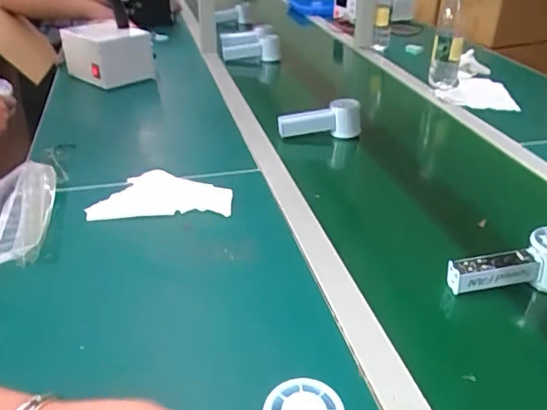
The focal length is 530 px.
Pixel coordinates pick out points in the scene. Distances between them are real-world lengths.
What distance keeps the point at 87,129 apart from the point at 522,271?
98.7cm

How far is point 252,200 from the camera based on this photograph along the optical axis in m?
0.732

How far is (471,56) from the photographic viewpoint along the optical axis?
4.281ft

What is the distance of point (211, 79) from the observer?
120.9 centimetres

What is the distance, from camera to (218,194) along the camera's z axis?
2.516ft

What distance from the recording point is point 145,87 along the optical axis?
1.148 metres

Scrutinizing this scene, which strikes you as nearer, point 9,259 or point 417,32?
point 9,259

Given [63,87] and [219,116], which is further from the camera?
[63,87]

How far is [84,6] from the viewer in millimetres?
1258

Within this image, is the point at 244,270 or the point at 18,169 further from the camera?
the point at 18,169

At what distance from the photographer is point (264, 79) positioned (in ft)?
4.902

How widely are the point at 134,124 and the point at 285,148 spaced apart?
0.369 metres

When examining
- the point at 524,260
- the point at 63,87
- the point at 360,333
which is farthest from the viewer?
the point at 63,87

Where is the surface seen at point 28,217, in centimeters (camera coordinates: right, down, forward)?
(-31.4, 1.6, 69.7)

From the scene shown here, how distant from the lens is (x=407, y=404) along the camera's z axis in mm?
452

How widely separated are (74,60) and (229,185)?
0.599m

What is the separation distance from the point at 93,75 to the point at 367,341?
2.915 ft

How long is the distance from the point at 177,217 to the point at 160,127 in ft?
1.715

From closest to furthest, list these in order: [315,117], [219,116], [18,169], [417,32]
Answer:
1. [18,169]
2. [315,117]
3. [219,116]
4. [417,32]

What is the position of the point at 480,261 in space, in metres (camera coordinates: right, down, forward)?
(0.234, 0.064, 0.580)

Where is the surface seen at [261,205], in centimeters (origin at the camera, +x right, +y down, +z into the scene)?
(-1.6, 0.1, 71.1)

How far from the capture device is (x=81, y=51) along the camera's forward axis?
1115 millimetres

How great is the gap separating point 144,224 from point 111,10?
629 mm
